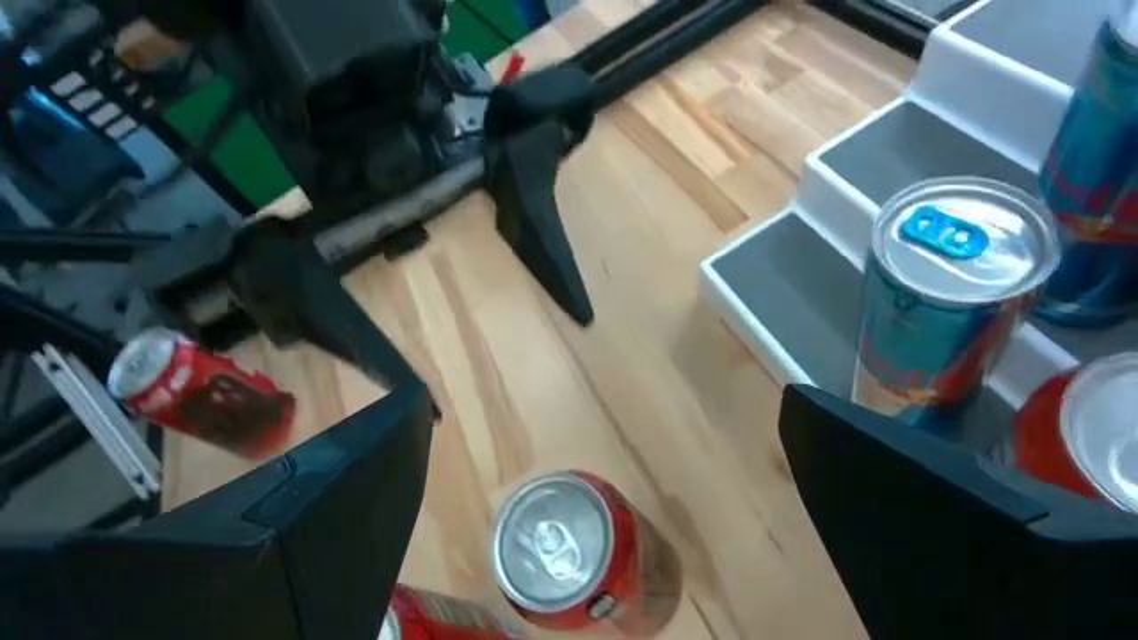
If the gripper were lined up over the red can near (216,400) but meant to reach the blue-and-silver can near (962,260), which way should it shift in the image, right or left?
right
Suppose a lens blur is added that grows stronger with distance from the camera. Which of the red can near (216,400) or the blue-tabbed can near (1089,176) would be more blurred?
the red can
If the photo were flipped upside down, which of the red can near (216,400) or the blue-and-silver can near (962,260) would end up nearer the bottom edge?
the blue-and-silver can
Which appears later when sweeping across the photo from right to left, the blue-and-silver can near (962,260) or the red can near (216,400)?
the red can
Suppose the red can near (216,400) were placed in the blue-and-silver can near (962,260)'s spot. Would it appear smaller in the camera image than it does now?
no
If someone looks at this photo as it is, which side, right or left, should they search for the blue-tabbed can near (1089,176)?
right
